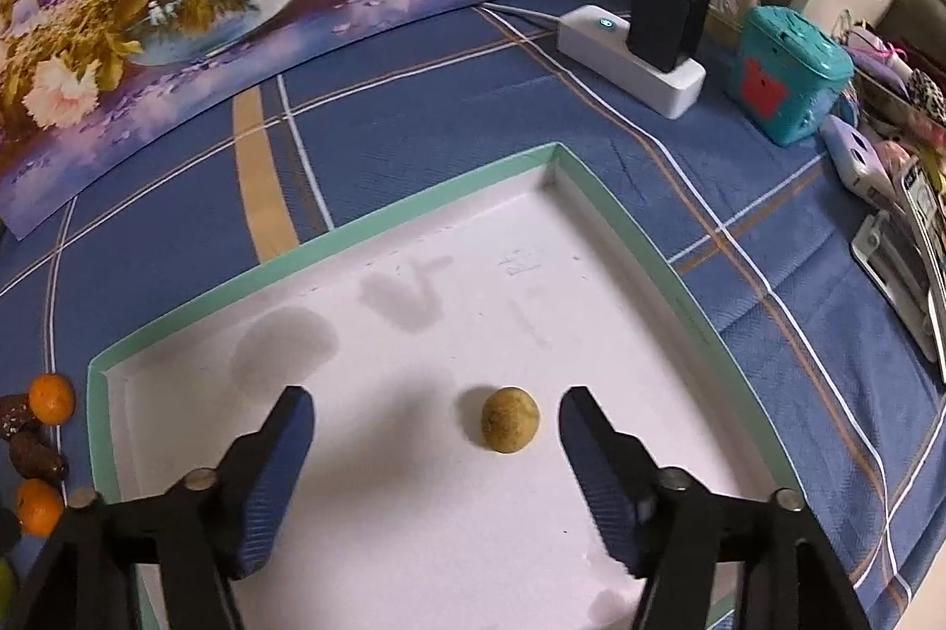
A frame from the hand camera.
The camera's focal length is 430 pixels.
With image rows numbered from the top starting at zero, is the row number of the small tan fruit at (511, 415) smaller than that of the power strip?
no

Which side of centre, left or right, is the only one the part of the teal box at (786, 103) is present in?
right

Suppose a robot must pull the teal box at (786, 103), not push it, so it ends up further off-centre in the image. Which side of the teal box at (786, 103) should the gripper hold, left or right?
right

